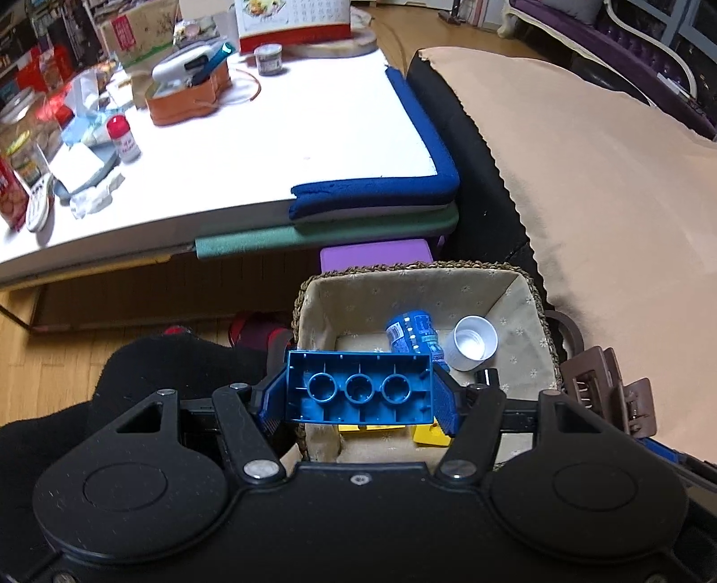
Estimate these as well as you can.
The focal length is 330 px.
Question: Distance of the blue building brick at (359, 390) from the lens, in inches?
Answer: 5.1 in

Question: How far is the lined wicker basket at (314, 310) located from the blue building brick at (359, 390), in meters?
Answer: 0.172 m

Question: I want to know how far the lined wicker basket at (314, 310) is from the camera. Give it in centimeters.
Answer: 29.5 cm

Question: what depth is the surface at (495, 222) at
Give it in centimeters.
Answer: 37.1 cm

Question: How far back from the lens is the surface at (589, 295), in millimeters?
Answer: 259 mm

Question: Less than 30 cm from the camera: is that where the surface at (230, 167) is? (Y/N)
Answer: N

